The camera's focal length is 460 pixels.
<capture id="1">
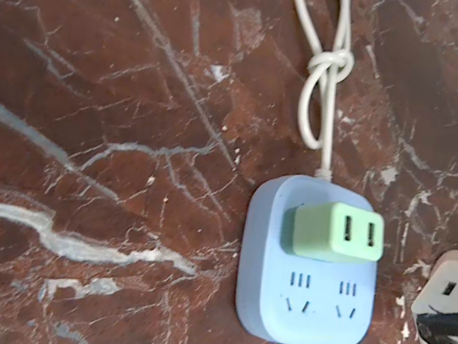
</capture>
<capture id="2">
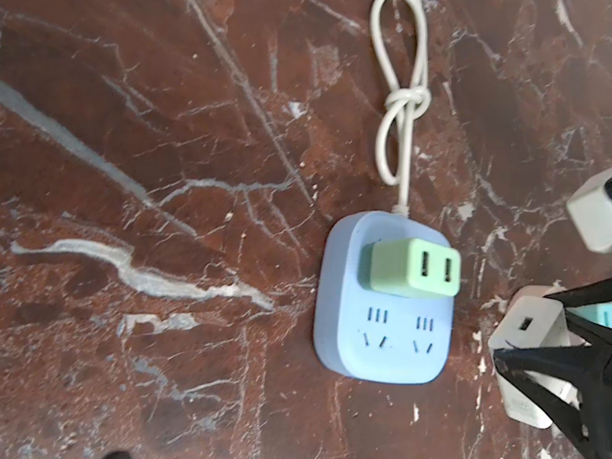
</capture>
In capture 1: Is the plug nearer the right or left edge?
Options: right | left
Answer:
right
